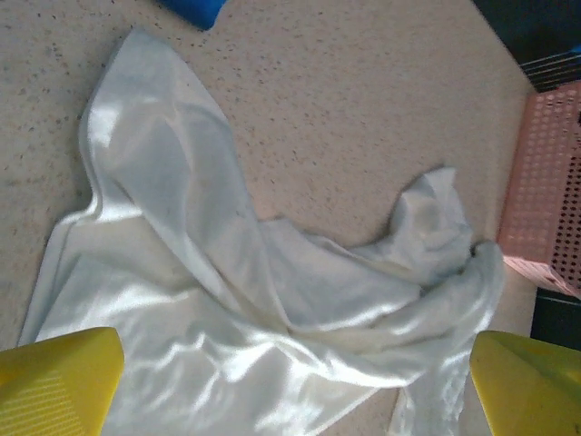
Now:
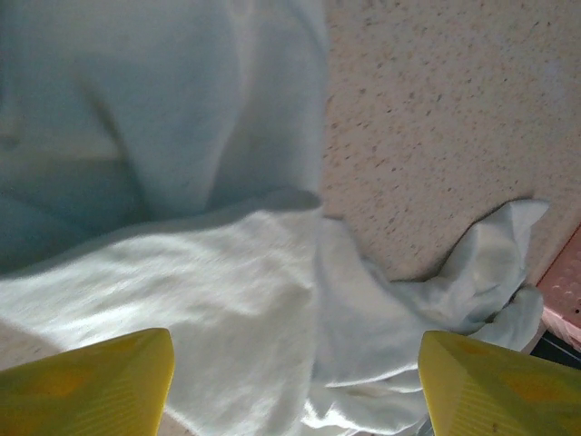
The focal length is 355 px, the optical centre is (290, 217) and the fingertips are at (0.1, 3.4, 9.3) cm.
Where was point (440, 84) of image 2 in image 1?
[324, 104]
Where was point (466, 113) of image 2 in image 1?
[352, 117]
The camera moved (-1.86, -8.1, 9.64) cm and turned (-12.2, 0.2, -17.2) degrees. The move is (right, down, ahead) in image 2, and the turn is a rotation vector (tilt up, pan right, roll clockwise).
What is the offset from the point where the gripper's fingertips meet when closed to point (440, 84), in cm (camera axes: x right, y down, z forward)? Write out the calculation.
In image 1: (324, 104)
Lens distortion: small
Without the rotation = (324, 104) rotated by (12.2, -0.2, 17.2) degrees = (373, 32)
Shift in x = 373 - 440 = -67 px
Pixels from centre = 373 - 290 = 83 px
Depth = (focal length * move right - pixels from centre * move ahead) / shift = (355 * (-1.86) - 83 * 9.64) / (-67) = (-660.3 - 800.12) / (-67) = -1460.42 / (-67) = 21.8 cm
Right of the camera = (x - centre x) * depth / focal length = (440 - 290) * 21.8 / 355 = 9.2 cm
Down from the camera = (y - centre y) * depth / focal length = (84 - 217) * 21.8 / 355 = -8.2 cm
Offset = (right, down, depth) - fingertips = (9.2, -8.2, 21.8) - (0.1, 3.4, 9.3) = (9.1, -11.6, 12.5) cm
Between the fingers? no
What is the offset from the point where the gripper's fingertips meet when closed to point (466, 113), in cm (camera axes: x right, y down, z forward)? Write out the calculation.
In image 1: (352, 117)
Lens distortion: small
Without the rotation = (352, 117) rotated by (12.2, -0.2, 17.2) degrees = (397, 56)
Shift in x = 397 - 466 = -69 px
Pixels from centre = 397 - 290 = 107 px
Depth = (focal length * move right - pixels from centre * move ahead) / shift = (355 * (-1.86) - 107 * 9.64) / (-69) = (-660.3 - 1031.48) / (-69) = -1691.78 / (-69) = 24.5 cm
Right of the camera ~ 12.3 cm
Down from the camera ~ -7.3 cm
Offset = (right, down, depth) - fingertips = (12.3, -7.3, 24.5) - (0.1, 3.4, 9.3) = (12.2, -10.7, 15.2) cm
Between the fingers? no
